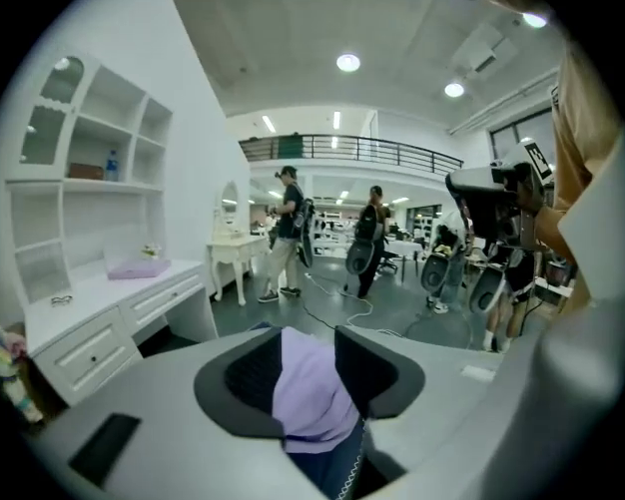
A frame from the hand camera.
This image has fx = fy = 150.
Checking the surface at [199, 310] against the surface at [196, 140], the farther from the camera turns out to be the surface at [196, 140].
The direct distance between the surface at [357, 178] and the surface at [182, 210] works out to 428 cm.
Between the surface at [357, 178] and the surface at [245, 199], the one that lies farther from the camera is the surface at [357, 178].
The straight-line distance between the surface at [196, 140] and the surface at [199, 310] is 178 cm.
